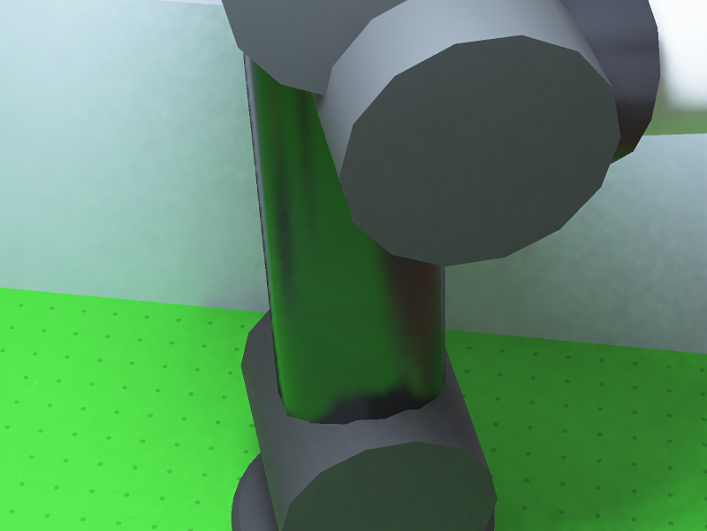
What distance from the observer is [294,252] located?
68.0 centimetres

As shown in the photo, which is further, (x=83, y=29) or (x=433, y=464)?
(x=83, y=29)

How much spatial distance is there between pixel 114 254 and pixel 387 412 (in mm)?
294

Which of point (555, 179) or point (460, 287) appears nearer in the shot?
point (555, 179)

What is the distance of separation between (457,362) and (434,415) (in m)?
0.216

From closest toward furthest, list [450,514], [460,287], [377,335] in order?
[377,335]
[450,514]
[460,287]

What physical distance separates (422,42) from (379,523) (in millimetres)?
282

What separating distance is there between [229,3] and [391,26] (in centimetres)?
5.5

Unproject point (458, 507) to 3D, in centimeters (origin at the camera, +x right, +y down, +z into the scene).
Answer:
(4.8, 11.1, 76.7)

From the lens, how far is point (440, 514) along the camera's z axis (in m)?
0.768

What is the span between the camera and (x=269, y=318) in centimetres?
80.8

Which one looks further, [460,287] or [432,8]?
[460,287]

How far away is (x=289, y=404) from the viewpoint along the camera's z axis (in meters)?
0.758

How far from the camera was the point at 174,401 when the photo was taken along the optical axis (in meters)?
0.940

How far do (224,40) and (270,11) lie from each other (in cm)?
30.3

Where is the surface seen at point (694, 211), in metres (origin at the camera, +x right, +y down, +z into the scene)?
(0.183, -0.029, 0.899)

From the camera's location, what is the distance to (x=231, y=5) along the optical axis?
55.9cm

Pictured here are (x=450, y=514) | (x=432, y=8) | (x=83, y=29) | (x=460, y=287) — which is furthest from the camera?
(x=460, y=287)

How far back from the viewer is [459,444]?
74.2 cm

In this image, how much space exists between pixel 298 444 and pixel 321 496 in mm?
26

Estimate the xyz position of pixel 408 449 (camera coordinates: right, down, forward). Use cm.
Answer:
(2.4, 8.0, 73.2)

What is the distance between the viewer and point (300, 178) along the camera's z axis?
2.130ft

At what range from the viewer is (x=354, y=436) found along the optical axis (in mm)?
733
